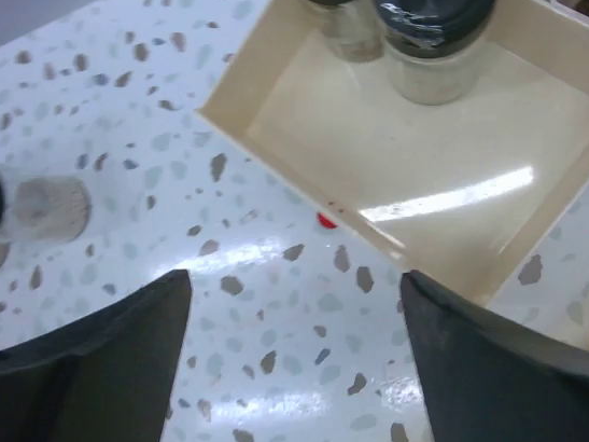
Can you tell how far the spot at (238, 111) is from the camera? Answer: Approx. 0.330 metres.
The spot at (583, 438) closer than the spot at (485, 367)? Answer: Yes.
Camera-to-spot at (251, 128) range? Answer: Approx. 0.355 metres.
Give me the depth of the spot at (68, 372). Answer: Approx. 0.072 metres.
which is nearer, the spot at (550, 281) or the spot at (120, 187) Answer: The spot at (550, 281).
